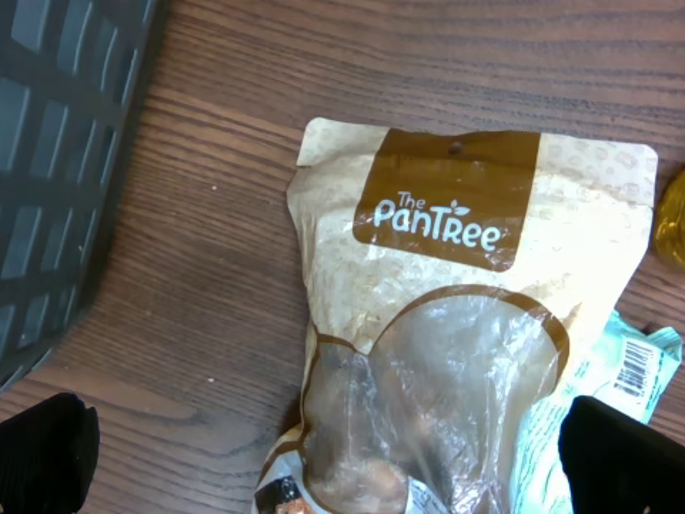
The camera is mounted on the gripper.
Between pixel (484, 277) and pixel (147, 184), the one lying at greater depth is pixel (147, 184).
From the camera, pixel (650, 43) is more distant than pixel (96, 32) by 0.084 meters.
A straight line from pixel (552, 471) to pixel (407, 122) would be 0.188 meters long.
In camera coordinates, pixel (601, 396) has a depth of 0.224 meters.
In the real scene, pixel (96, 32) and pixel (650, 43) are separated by 0.258 meters, point to point.
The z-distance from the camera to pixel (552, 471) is 0.229 meters.
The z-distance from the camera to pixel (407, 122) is 0.245 meters.
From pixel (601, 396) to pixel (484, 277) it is 0.088 meters.
